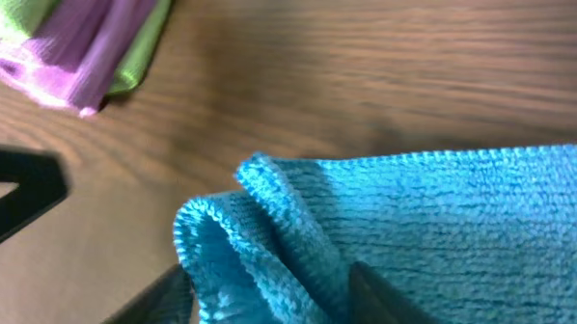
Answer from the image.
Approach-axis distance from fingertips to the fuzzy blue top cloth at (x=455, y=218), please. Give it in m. 0.033 m ahead.
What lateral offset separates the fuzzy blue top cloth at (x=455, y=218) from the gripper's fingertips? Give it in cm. 7.5 cm to the right, approximately.
